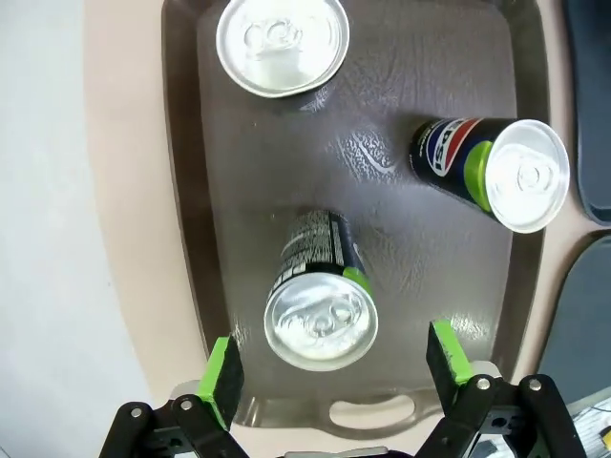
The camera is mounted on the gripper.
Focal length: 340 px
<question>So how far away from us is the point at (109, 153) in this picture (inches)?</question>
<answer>About 9.5 in from the camera.</answer>
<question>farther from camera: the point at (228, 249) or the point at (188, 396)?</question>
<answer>The farther one is the point at (228, 249).</answer>
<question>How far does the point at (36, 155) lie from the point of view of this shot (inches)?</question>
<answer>Depth: 9.4 in.</answer>
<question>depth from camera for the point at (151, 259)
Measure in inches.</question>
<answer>Estimated at 10.8 in.</answer>
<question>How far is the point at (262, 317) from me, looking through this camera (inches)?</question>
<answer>Roughly 11.4 in.</answer>
